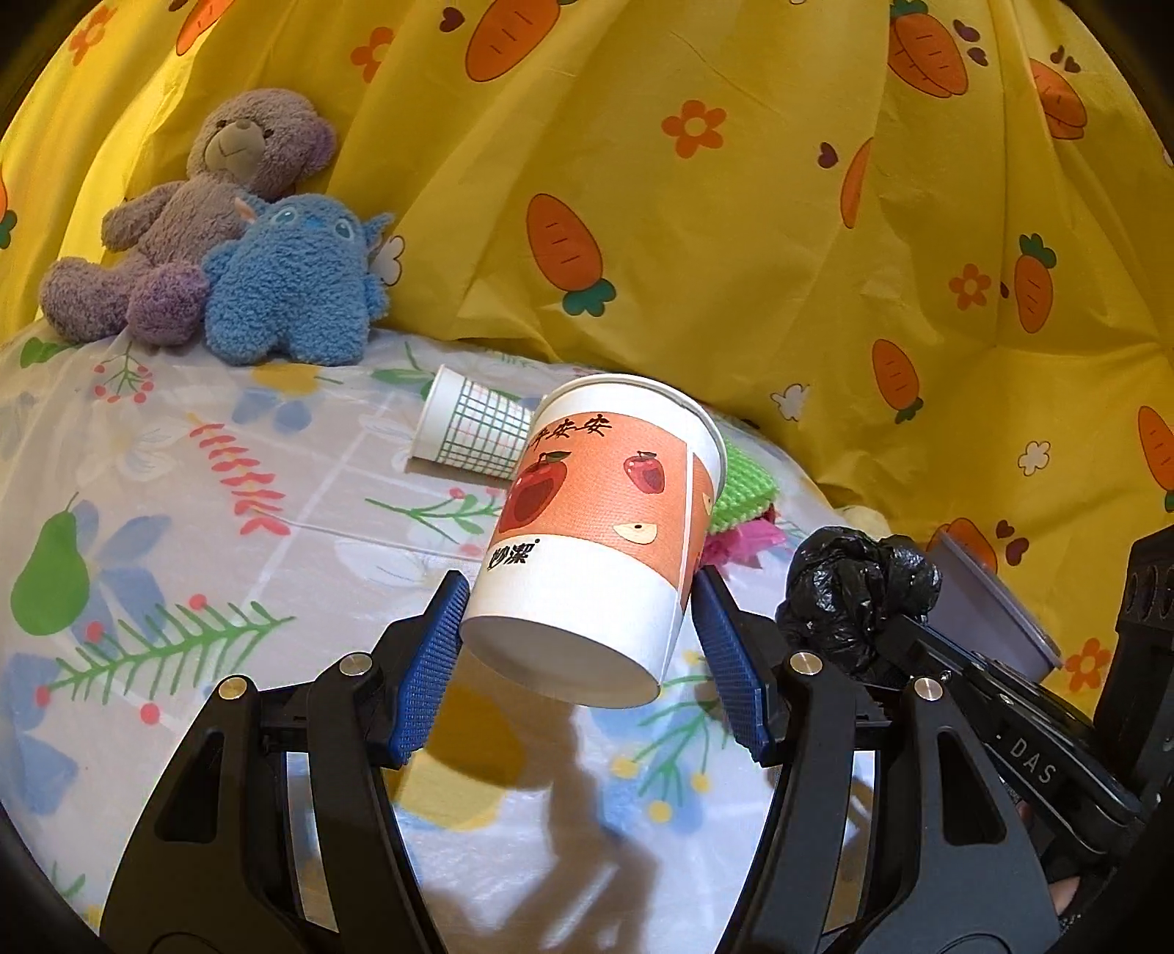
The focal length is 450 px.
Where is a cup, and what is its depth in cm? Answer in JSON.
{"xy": [580, 591], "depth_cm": 9.1}
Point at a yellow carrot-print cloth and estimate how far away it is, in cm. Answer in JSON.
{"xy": [882, 230], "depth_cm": 49.4}
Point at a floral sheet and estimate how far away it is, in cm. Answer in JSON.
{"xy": [202, 521], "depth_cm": 17.1}
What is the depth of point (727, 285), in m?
0.472
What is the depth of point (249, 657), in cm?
13.1
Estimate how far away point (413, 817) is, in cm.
11.1
